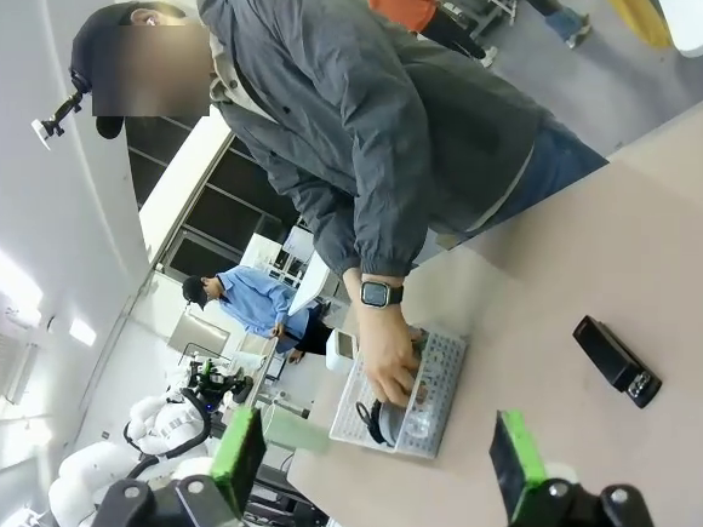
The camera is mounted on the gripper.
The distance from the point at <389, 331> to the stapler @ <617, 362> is 0.332 meters.
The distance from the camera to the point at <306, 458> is 1.207 meters.
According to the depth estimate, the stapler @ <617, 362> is 0.345 meters from the camera.
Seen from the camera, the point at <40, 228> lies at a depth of 2.739 meters.
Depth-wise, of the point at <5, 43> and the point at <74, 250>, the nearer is the point at <5, 43>.
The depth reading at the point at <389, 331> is 0.619 meters.
